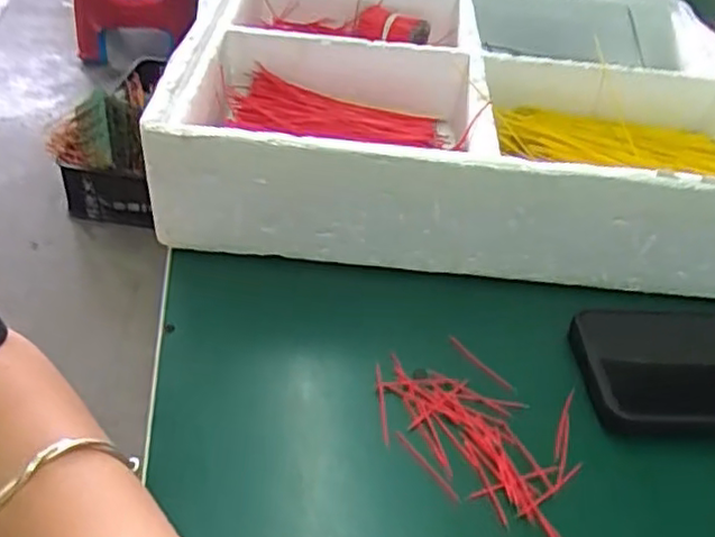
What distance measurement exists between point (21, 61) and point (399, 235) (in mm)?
2563

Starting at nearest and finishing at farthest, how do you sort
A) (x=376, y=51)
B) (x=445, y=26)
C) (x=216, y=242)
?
1. (x=216, y=242)
2. (x=376, y=51)
3. (x=445, y=26)

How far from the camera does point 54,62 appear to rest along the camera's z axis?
2.658 metres

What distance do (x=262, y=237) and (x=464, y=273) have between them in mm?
121

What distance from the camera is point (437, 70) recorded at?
507 mm

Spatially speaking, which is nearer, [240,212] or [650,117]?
[240,212]

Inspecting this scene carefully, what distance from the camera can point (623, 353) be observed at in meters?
0.442

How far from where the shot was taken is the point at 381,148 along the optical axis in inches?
14.90

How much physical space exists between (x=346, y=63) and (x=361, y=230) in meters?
0.163

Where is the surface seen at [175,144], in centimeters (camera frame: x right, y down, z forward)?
(-9.7, -6.6, 38.4)

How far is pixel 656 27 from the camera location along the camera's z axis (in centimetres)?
63.3

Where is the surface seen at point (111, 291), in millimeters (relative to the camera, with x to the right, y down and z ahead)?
(-593, 57, 1720)

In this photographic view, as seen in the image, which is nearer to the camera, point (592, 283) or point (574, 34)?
point (592, 283)

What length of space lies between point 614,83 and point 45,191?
1.699 m

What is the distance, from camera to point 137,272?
1672 millimetres

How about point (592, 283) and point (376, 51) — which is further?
point (376, 51)

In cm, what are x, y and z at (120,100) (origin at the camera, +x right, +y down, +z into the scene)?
(-58.5, -41.3, 178.6)

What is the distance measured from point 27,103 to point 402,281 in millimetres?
2201

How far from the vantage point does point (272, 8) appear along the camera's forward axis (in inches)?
25.33

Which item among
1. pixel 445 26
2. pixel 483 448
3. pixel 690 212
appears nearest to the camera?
pixel 483 448

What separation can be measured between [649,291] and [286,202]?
0.220 meters

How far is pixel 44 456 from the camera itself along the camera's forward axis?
254 mm

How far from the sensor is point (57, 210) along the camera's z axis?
1846 mm
